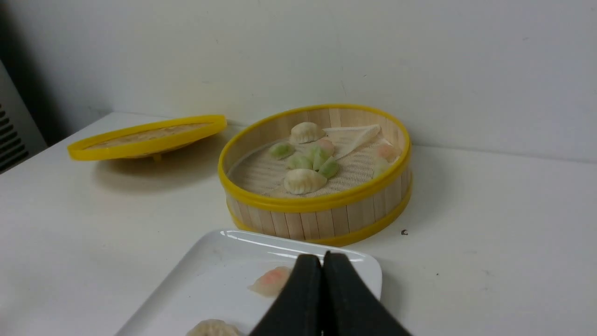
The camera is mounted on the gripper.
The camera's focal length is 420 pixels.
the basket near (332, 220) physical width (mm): 251
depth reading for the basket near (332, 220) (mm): 494
